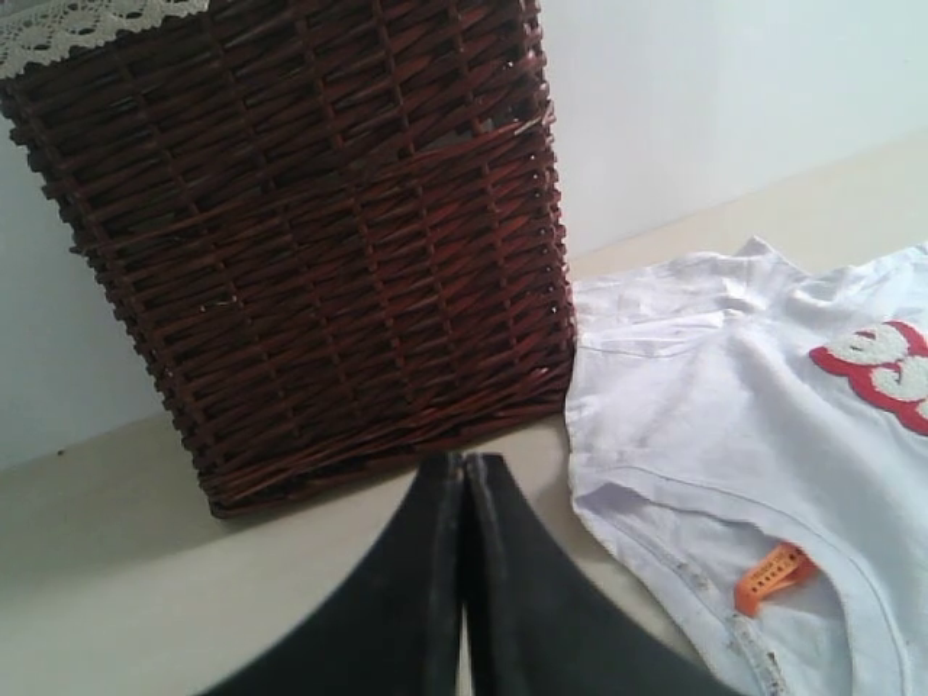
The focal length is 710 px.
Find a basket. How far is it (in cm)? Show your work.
Pixel: (305, 247)
Edges: (95, 272), (560, 210)
Span in pixels = sqrt((560 - 95)**2 + (272 - 210)**2) = 469 px
Actual span ~ 27.4 cm
Depth = focal length * actual span / span in pixels = 710 * 27.4 / 469 = 41.5 cm
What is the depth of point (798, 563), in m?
0.34
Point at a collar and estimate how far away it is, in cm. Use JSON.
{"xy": [682, 508], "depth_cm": 39.5}
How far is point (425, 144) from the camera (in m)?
0.40
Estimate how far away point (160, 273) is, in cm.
40.3
